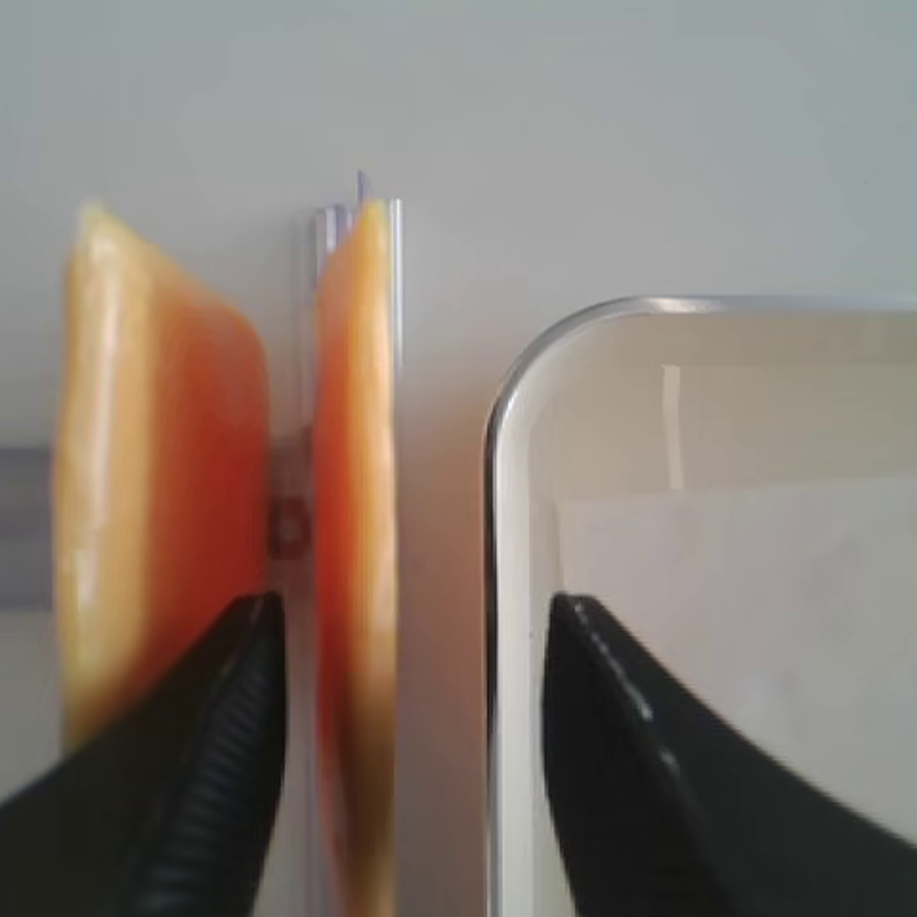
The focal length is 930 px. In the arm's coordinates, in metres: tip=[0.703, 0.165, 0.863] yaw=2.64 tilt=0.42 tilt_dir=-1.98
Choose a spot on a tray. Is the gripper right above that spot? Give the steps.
Tray: pixel (505, 572)
Going straight down, the gripper lands at: (415, 631)
Offset right in the picture ≈ 0.016 m
Offset up in the picture ≈ 0.000 m
Picture right, in the arm's axes = (cos(yaw), sin(yaw)) = (cos(2.64), sin(2.64)) = (-0.877, 0.481)
Picture up, in the arm's axes = (-sin(yaw), cos(yaw)) = (-0.481, -0.877)
Move = offset right × picture right + offset up × picture up = 0.016 × (-0.877, 0.481) + 0.000 × (-0.481, -0.877) = (-0.014, 0.008) m
Target = tip + move = (0.703, 0.165) + (-0.014, 0.008) = (0.689, 0.173) m
Distance to move = √((-0.014)² + 0.008²) = 0.016 m
Lined up (within 0.02 m)? 0.016 < 0.02, so yes
